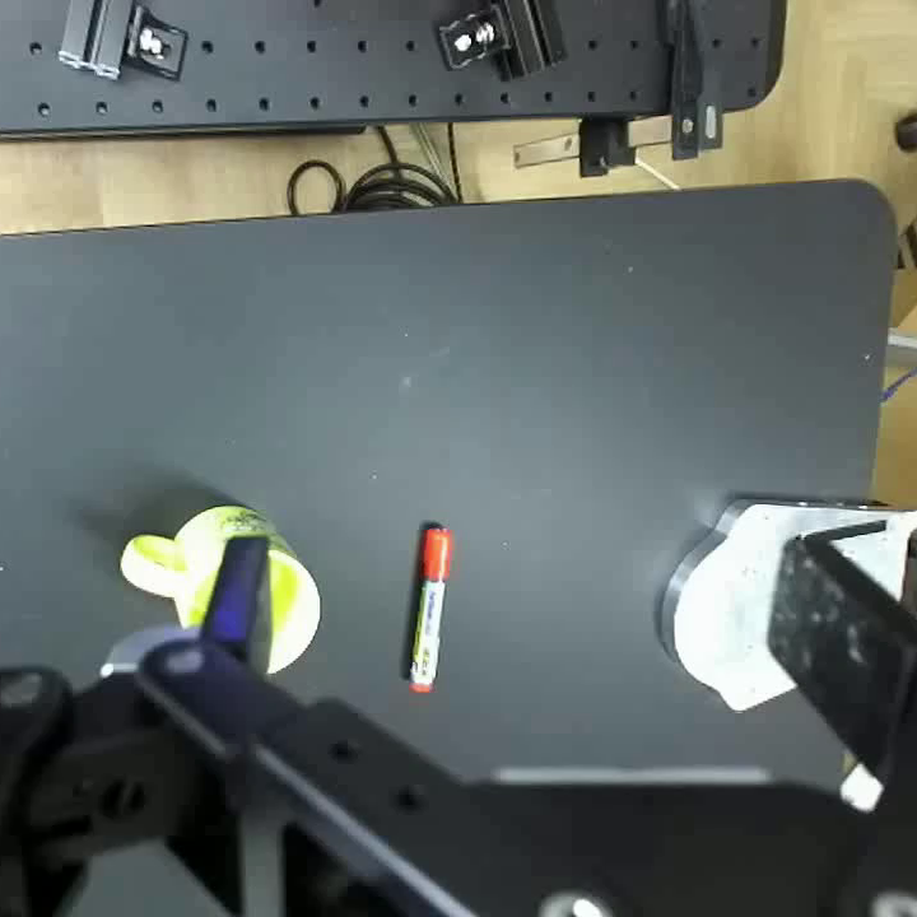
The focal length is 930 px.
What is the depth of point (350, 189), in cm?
145.8
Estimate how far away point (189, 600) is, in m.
0.569
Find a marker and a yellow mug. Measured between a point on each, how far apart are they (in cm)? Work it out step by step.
Marker: pixel (434, 539), depth ≈ 69.9 cm
Yellow mug: pixel (170, 564), depth ≈ 58.8 cm
Offset across the image ≈ 17.7 cm
Depth offset = 69.9 - 58.8 = 11.1 cm
Straight-line distance = √(offset across the image² + depth offset²) = √(17.7² + 11.1²) = 20.9 cm
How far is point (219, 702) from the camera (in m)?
0.107
